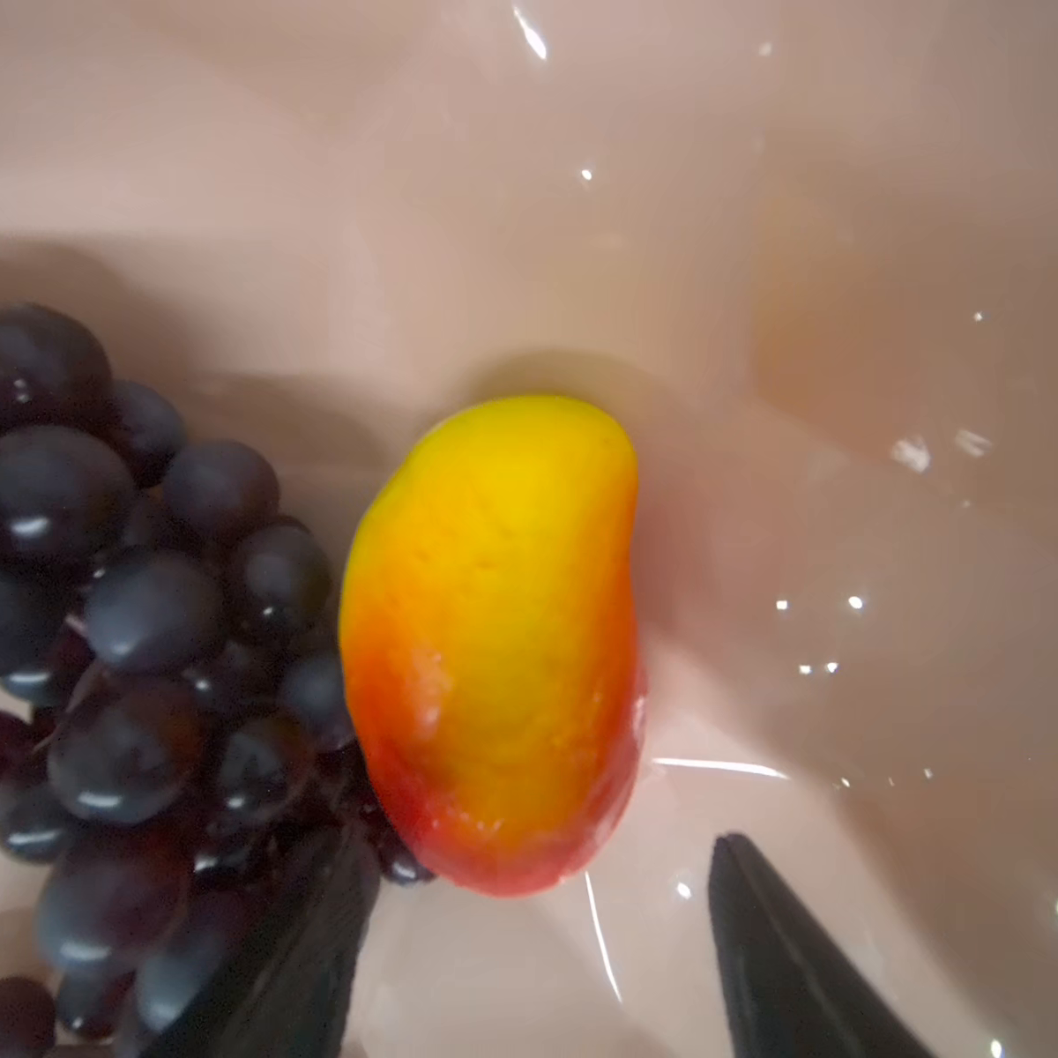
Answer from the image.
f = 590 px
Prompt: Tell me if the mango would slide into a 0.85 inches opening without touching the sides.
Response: no

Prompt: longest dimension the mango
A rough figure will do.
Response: 3 inches

